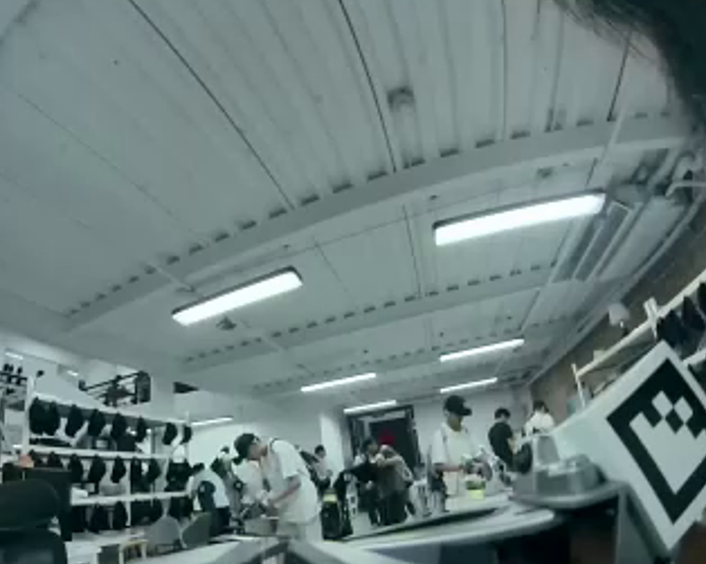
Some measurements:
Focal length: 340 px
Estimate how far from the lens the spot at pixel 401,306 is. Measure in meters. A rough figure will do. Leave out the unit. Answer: 4.0
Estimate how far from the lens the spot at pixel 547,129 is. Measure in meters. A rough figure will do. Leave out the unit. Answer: 2.2
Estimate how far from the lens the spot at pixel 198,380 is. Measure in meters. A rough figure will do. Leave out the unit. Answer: 4.2
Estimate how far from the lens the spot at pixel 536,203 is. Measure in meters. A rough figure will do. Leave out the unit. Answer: 2.3
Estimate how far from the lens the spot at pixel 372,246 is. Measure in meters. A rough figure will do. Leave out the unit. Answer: 3.0
